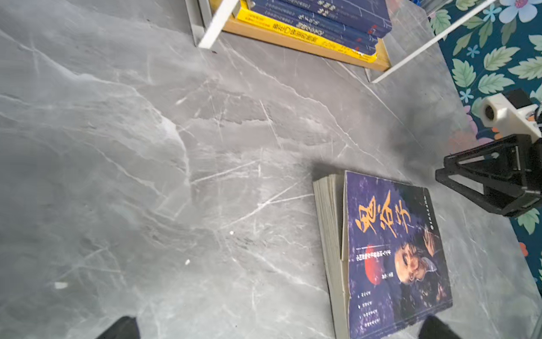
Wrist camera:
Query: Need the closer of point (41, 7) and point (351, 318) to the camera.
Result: point (41, 7)
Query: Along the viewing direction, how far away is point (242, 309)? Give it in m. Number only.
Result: 0.214
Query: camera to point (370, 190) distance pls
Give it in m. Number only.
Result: 0.302
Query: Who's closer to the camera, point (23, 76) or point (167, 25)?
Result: point (23, 76)
